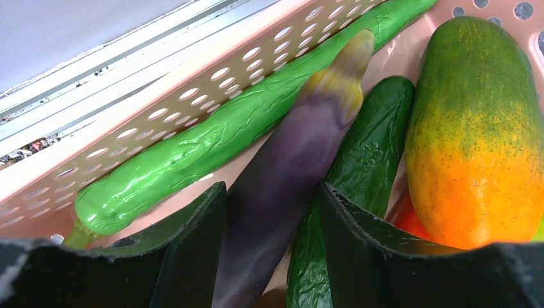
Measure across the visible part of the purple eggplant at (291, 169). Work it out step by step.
Real span ~ 3.5 cm
Edges: (257, 151), (319, 184)
Span in the image = sqrt((319 - 257)**2 + (184 - 151)**2) = 70 px
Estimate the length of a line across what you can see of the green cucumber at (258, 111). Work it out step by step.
Real span ~ 2.5 cm
Edges: (245, 91), (269, 128)
Span in the image = sqrt((269 - 245)**2 + (128 - 91)**2) = 44 px
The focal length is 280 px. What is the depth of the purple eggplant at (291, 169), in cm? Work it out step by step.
Distance from the camera = focal length * real span / span in the image = 280 * 3.5 / 70 = 14.0 cm
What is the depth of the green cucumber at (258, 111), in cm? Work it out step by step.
Distance from the camera = focal length * real span / span in the image = 280 * 2.5 / 44 = 15.9 cm
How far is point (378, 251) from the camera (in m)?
0.064
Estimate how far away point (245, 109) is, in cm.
14.7
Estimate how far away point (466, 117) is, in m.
0.122
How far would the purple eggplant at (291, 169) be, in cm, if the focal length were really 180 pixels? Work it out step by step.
Distance from the camera = focal length * real span / span in the image = 180 * 3.5 / 70 = 9.0 cm
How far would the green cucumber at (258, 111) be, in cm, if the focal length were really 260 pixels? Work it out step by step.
Distance from the camera = focal length * real span / span in the image = 260 * 2.5 / 44 = 14.8 cm
